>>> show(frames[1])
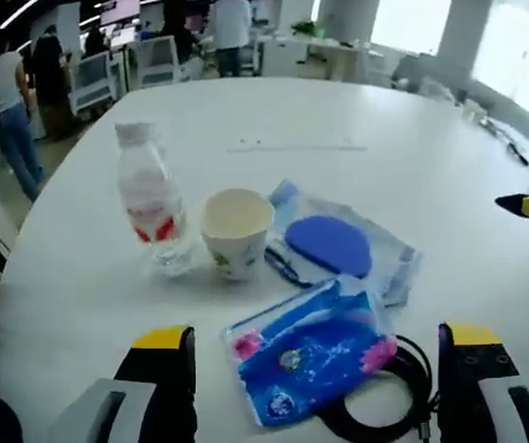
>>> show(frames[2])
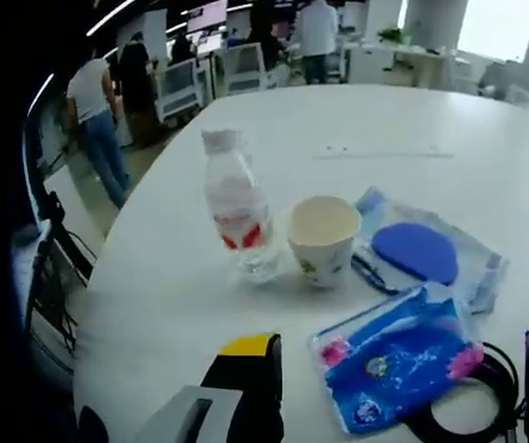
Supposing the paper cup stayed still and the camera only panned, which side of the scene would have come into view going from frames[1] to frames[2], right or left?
left
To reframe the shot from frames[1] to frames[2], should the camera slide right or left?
left
